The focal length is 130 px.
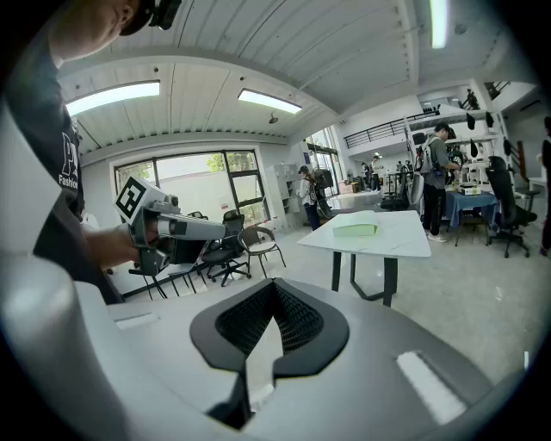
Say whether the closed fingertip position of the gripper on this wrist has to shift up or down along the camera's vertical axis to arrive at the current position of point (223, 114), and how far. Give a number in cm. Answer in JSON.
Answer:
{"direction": "up", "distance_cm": 204.2}

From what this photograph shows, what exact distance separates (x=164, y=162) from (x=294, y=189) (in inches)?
133.99

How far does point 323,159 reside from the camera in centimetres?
554.8

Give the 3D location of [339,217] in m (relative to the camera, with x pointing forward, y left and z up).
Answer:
(1.149, -0.604, -0.014)

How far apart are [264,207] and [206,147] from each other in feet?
7.40

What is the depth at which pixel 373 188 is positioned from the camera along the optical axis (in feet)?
17.32

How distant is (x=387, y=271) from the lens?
564 mm

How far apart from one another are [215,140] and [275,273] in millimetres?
3110

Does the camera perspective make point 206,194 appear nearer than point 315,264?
No

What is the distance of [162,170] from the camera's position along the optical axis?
2.27 metres

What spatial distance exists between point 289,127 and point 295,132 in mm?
492

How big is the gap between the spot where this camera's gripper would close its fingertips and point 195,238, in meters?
0.14

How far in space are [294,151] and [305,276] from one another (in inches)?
164.35

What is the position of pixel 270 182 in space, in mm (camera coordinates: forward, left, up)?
(3459, 127, 920)

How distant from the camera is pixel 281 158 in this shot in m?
3.94

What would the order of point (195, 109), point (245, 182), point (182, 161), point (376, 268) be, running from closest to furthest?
point (376, 268) < point (195, 109) < point (182, 161) < point (245, 182)

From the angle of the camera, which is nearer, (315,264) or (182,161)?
(315,264)

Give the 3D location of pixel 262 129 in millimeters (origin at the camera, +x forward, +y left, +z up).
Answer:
(3118, 357, 2328)

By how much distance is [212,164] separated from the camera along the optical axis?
298.6 cm

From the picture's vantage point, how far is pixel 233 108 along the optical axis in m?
1.97

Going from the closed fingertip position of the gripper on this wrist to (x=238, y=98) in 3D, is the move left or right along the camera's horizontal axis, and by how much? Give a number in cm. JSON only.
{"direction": "left", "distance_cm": 50.1}

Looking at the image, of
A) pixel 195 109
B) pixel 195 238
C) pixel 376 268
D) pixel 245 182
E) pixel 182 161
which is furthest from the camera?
pixel 245 182

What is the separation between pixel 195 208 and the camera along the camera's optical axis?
9.097 feet

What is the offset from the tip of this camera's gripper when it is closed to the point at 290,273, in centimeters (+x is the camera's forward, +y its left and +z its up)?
(162.0, -21.9, -75.4)

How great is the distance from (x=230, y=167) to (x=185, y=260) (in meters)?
3.48

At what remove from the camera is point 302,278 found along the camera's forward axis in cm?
155.0
